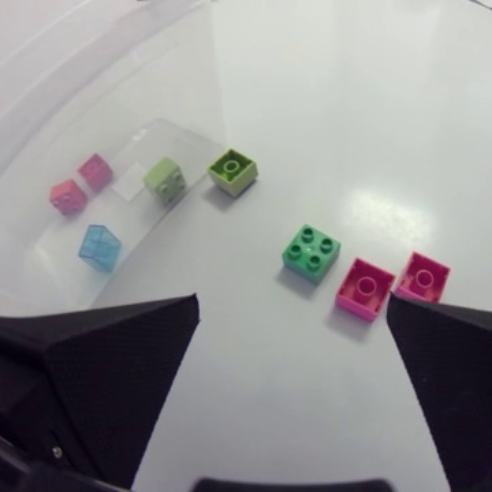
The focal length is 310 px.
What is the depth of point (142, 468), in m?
0.157
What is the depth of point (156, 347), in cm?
7.1
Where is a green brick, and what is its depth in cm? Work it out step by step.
Pixel: (312, 250)
Endpoints: (290, 242), (331, 265)
Size in pixels = √((331 - 290)² + (265 - 242)²) = 47 px
Actual size ≈ 3.3 cm
Depth = focal length · actual size / size in pixels = 310 · 3.3 / 47 = 21.8 cm
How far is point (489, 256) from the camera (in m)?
0.225
